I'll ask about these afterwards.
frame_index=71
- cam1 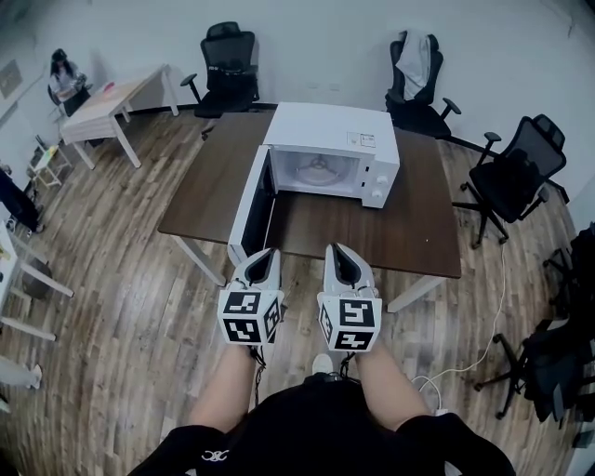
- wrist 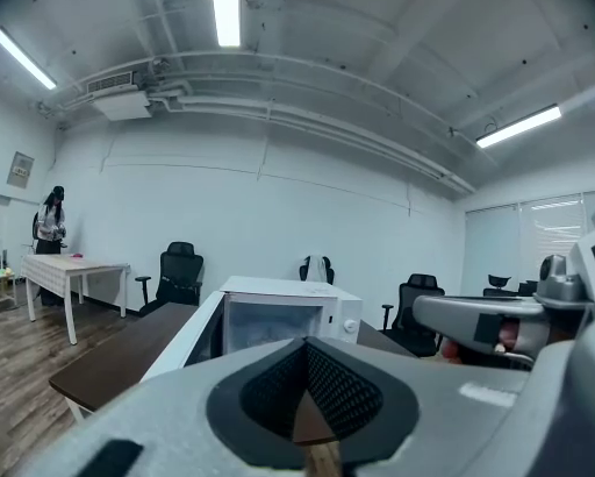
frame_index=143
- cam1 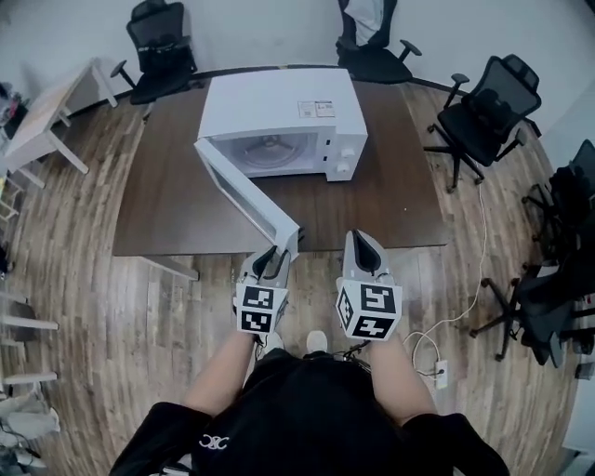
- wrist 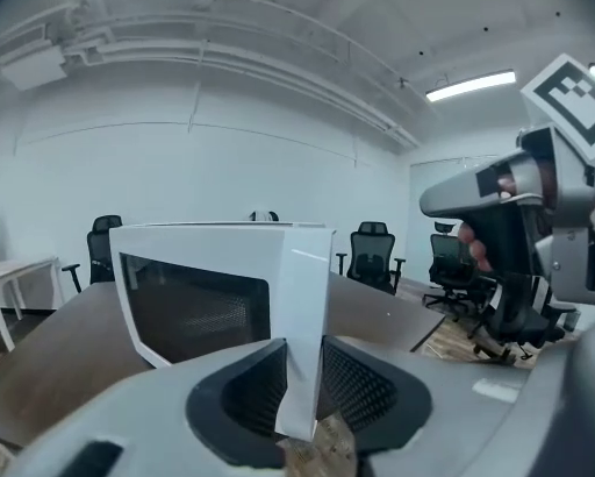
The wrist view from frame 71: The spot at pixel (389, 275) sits 2.45 meters from the camera.
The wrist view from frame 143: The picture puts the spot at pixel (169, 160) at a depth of 1.56 meters.
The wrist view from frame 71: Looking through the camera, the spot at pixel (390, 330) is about 1.56 meters away.
